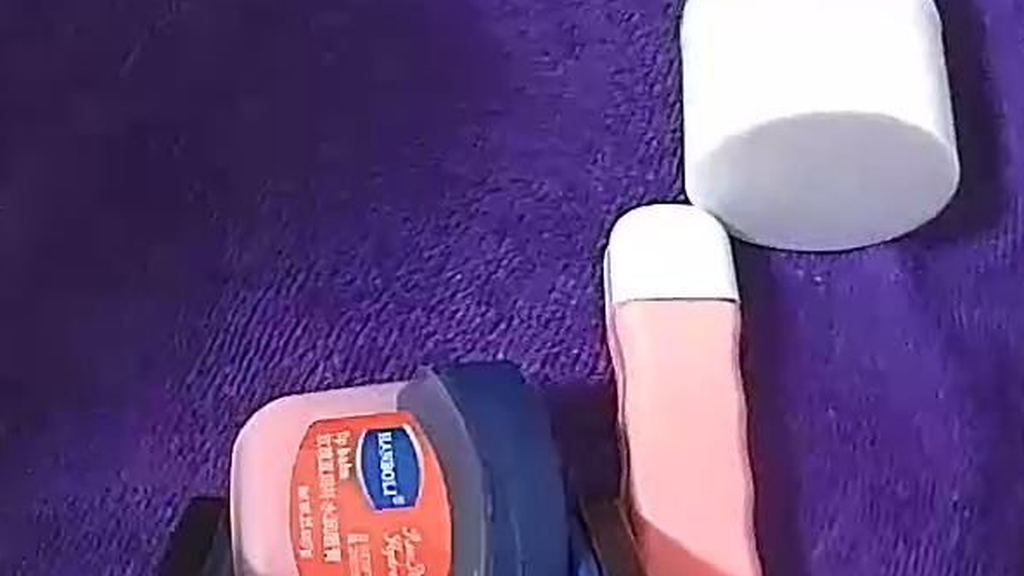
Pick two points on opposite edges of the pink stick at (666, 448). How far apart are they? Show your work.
Real size ~ 1.5 cm
Endpoints: (621, 452), (749, 441)
Apparent size = sqrt((749 - 621)**2 + (452 - 441)**2) = 128 px
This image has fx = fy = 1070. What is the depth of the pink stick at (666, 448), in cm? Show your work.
Depth = focal length * real size / apparent size = 1070 * 1.5 / 128 = 12.5 cm
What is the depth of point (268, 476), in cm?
11.3
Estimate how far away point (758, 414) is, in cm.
13.1
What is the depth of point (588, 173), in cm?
14.9
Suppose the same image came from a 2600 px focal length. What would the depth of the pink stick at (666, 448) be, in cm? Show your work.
Depth = focal length * real size / apparent size = 2600 * 1.5 / 128 = 30.5 cm
